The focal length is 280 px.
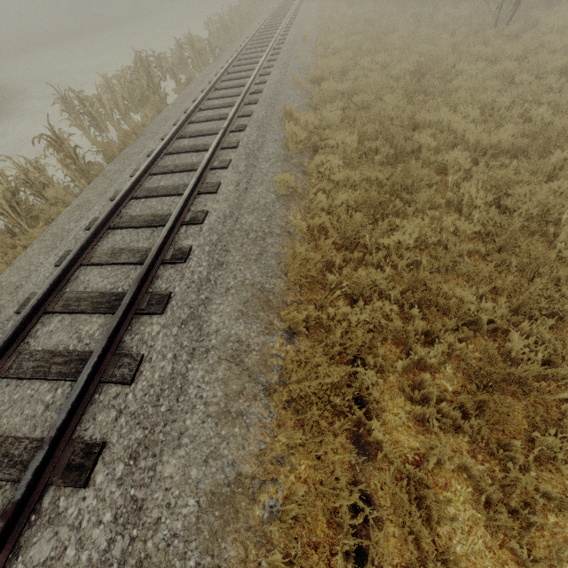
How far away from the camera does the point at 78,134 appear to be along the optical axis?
12.5 m

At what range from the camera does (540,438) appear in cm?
275

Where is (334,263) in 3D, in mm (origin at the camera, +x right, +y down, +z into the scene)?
(855, -356, 4844)

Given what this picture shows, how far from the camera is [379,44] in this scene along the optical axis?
462 inches

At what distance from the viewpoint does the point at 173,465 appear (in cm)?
288

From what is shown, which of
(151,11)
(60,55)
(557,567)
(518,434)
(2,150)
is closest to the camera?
(557,567)

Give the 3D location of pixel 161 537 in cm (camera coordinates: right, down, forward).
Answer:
(-109, 226, 253)

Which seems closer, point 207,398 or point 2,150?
point 207,398

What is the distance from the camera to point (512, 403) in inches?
111

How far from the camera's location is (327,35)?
14.5m

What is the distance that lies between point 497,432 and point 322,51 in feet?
50.9

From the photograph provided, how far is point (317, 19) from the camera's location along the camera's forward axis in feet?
61.2

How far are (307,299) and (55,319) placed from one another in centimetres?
378

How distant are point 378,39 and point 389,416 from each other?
15971 mm

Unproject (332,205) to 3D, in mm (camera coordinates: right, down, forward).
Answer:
(957, -1555, 5621)

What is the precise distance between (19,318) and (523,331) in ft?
22.2

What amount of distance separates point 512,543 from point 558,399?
1670 mm

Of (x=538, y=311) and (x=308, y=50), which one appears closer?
(x=538, y=311)

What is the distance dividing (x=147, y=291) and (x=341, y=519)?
3657 millimetres

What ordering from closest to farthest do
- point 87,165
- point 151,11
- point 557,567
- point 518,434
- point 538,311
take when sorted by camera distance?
point 557,567 → point 518,434 → point 538,311 → point 87,165 → point 151,11

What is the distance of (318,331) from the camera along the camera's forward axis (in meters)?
4.16

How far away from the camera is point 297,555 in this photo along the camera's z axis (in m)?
2.57

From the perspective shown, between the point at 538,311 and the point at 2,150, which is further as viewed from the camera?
the point at 2,150
